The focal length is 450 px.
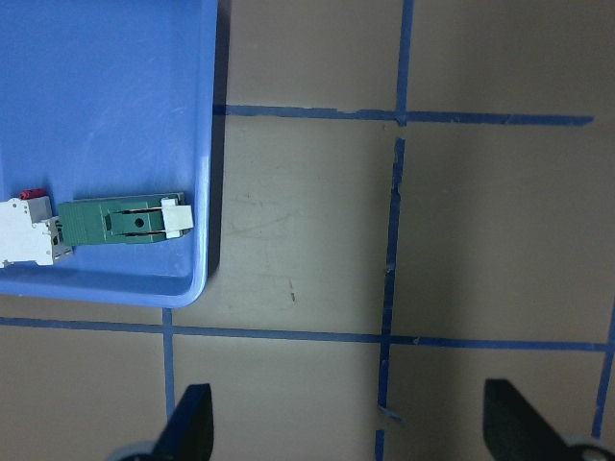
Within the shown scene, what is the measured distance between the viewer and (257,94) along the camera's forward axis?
1.435 feet

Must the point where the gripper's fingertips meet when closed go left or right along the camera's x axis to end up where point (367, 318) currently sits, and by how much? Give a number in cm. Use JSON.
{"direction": "right", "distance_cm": 4.9}

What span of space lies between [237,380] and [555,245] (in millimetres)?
368

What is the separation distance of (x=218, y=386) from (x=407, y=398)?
8.35 inches

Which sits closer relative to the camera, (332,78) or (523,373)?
(332,78)

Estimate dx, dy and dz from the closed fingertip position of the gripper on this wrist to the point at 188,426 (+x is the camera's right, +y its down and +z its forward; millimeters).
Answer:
(-45, -5, -41)

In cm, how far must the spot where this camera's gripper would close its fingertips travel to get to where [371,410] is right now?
37.3

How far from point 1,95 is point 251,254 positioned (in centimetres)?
29.8

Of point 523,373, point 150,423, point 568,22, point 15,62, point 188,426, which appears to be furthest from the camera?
point 150,423

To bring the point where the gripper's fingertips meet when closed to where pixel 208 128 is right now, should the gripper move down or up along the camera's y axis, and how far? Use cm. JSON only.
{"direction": "up", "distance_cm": 15.5}

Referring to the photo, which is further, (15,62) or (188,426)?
(15,62)

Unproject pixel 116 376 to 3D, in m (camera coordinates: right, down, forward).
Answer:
(-0.220, 0.164, 0.506)

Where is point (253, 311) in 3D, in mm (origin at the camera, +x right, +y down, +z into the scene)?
(-62, 86, 483)

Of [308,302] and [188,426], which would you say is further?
[308,302]

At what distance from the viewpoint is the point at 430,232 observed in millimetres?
457

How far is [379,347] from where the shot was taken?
485mm

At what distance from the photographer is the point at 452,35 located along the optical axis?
419 millimetres

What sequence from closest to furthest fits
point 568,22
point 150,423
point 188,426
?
point 188,426
point 568,22
point 150,423

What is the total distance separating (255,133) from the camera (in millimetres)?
445

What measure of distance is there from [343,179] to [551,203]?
209 millimetres

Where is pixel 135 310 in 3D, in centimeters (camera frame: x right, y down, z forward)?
(-19.1, 8.6, 48.9)

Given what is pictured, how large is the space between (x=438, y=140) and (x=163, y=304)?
12.64 inches

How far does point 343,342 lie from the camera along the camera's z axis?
1.593 feet

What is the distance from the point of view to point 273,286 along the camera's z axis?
47.6 cm

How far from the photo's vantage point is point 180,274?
47.4 centimetres

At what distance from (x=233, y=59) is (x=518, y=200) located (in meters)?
0.32

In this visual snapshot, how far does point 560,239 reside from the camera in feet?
1.49
